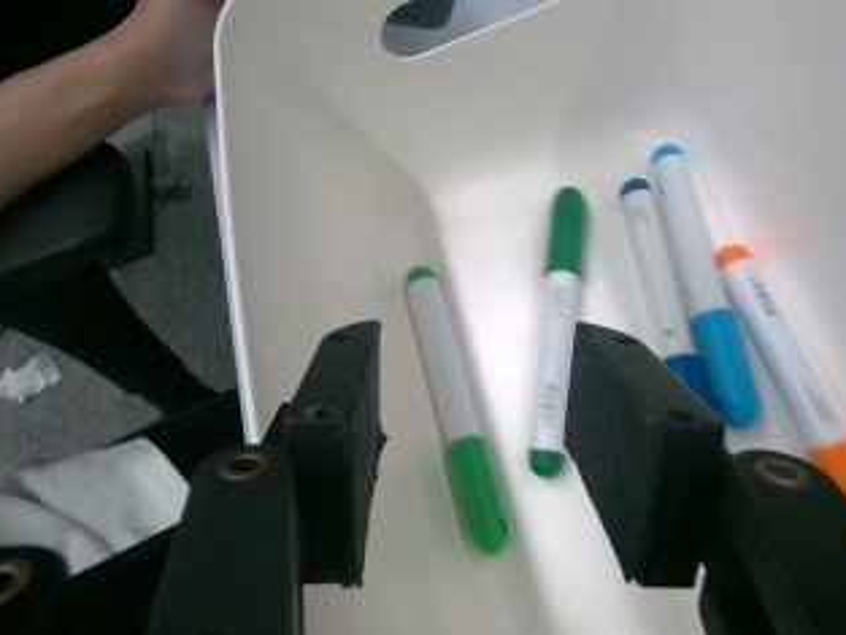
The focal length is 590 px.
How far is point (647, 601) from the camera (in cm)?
21.7
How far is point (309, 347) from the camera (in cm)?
16.9
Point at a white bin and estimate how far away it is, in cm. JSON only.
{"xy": [401, 158], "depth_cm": 28.2}
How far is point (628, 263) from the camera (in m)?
0.26
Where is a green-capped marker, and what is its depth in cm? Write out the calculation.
Pixel: (568, 217)
Opposite edges: (545, 477), (571, 189)
Size in pixels = √((571 − 545)² + (477 − 189)²) = 289 px
True size ≈ 13.0 cm
Distance = focal length × true size / size in pixels = 590 × 13.0 / 289 = 26.5 cm
